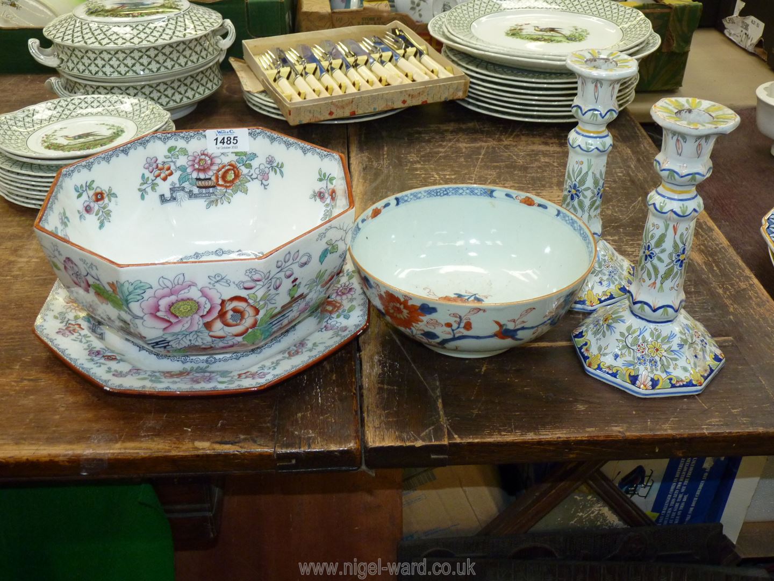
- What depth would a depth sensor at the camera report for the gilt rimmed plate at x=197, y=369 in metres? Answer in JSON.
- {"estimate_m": 0.97}
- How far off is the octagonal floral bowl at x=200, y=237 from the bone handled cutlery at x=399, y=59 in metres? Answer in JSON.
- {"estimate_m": 0.46}
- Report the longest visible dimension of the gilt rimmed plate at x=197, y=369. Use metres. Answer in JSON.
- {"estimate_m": 0.27}
